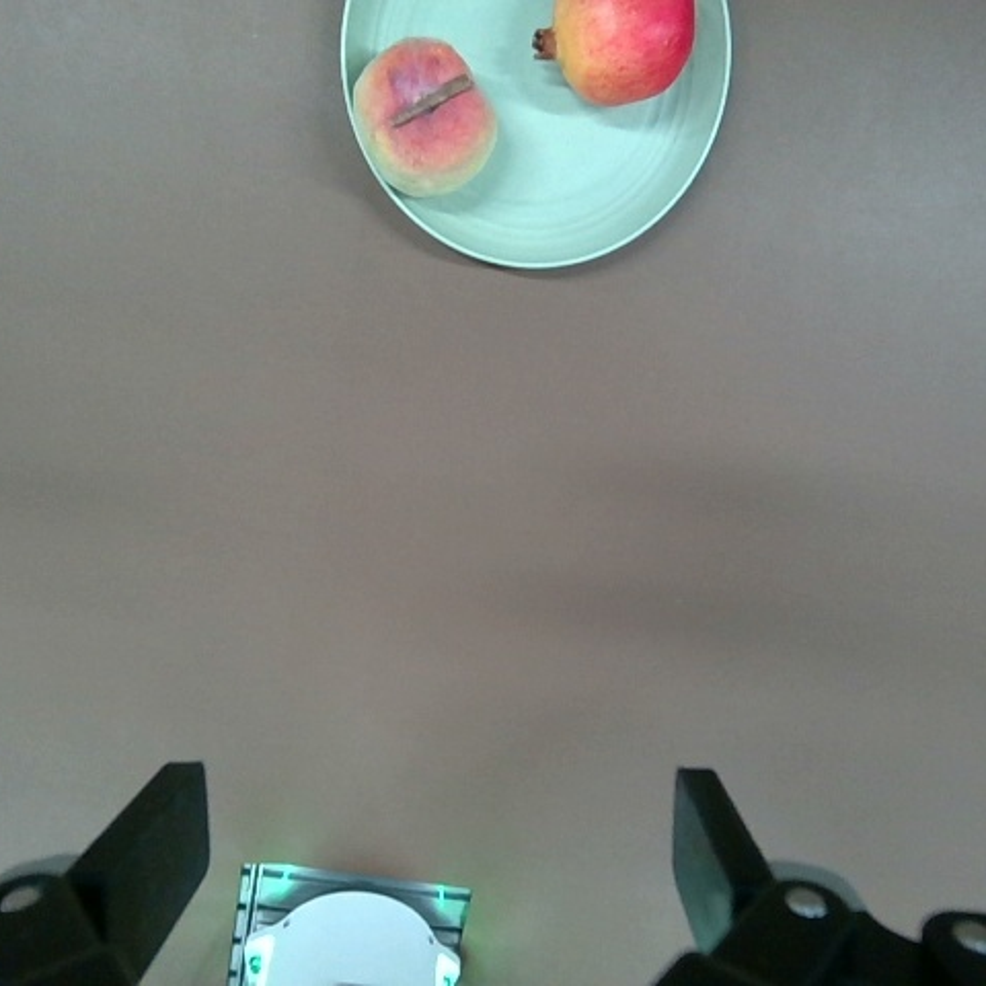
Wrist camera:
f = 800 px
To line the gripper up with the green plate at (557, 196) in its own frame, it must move 208 millimetres up.
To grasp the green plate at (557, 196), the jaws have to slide right.
